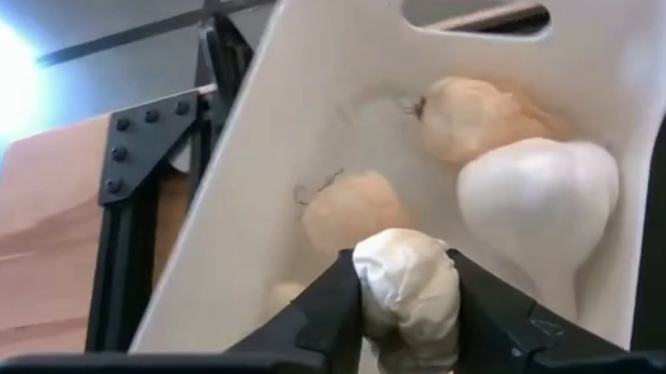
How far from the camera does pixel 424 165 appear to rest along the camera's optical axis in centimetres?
19.4

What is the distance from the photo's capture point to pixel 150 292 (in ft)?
0.799

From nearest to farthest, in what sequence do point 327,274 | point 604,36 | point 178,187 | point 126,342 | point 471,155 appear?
point 327,274 < point 604,36 < point 471,155 < point 126,342 < point 178,187

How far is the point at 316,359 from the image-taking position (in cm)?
5.7

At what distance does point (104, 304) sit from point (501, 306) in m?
0.238

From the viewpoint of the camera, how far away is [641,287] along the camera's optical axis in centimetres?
16.1

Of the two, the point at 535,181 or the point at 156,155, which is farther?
the point at 156,155

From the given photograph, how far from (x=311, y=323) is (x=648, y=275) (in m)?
0.167

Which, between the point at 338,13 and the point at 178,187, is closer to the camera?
the point at 338,13

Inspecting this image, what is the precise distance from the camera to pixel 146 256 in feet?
0.819

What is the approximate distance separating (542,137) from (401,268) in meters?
0.117

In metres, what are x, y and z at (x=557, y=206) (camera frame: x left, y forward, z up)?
(-0.080, 0.140, -0.007)

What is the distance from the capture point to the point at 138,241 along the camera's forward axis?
251 millimetres

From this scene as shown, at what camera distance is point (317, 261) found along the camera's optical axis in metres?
0.193

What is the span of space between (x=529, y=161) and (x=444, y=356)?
8.8 centimetres

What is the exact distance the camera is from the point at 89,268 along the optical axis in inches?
10.14

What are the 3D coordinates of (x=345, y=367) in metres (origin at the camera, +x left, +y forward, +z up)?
(-0.002, 0.075, -0.033)
